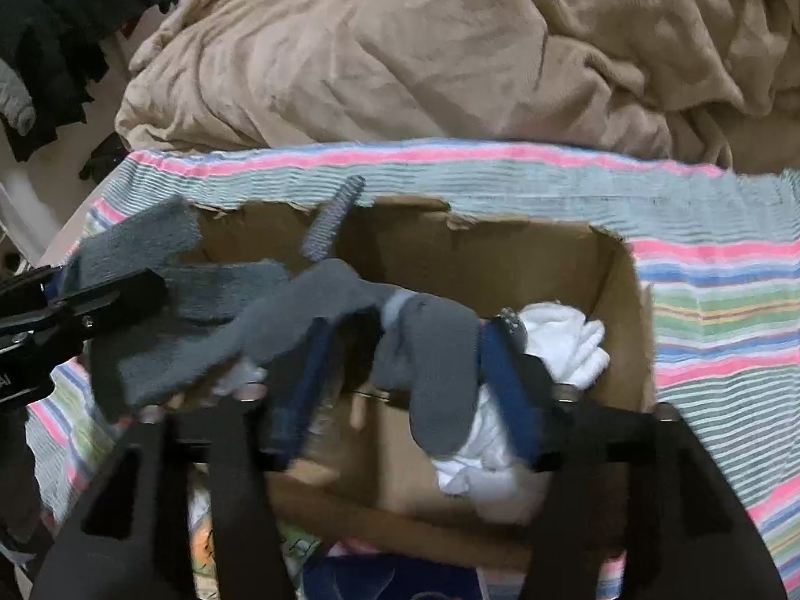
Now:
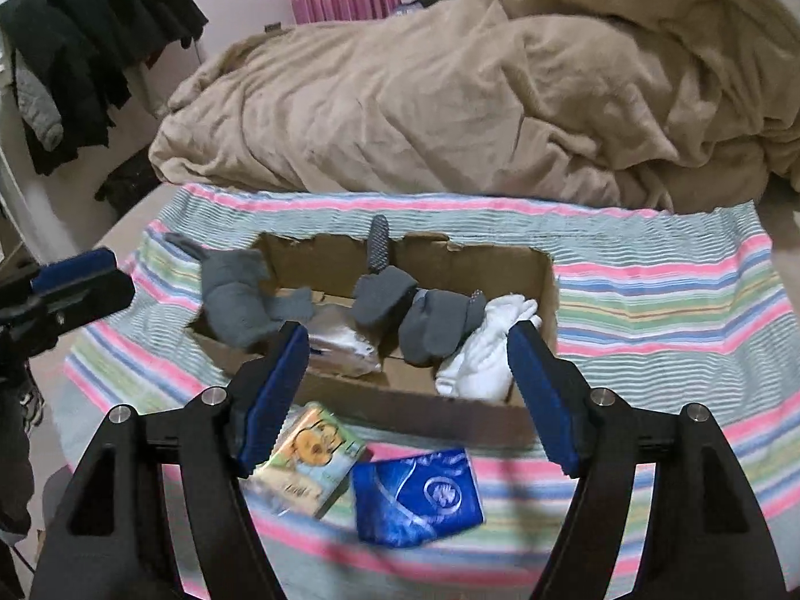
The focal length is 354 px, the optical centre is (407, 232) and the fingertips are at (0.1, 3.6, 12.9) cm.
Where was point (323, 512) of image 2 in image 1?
out of view
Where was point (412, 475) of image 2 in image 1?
[392, 586]
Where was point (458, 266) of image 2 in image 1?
[467, 253]
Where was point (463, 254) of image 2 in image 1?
[475, 234]
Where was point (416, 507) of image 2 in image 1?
out of view
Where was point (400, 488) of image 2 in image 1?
out of view
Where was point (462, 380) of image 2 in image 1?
[481, 476]
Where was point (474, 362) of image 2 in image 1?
[501, 452]
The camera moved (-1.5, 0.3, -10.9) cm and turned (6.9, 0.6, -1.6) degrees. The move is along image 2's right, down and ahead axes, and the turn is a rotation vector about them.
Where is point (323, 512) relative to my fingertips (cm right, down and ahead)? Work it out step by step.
In image 1: out of view, so can't triangulate
Depth ≈ 16.8 cm
Right of the camera ≈ -5.3 cm
Down from the camera ≈ 17.8 cm
Offset = (right, down, depth) − fingertips = (-5.3, 17.8, 16.8) − (0.1, 3.6, 12.9) = (-5.4, 14.2, 3.9) cm
Between the fingers? no
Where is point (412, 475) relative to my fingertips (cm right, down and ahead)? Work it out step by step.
In image 1: (392, 586)
Lens distortion: too large to triangulate
Depth ≈ 17.7 cm
Right of the camera ≈ 0.3 cm
Down from the camera ≈ 14.7 cm
Offset = (right, down, depth) − fingertips = (0.3, 14.7, 17.7) − (0.1, 3.6, 12.9) = (0.2, 11.1, 4.8) cm
Between the fingers? no
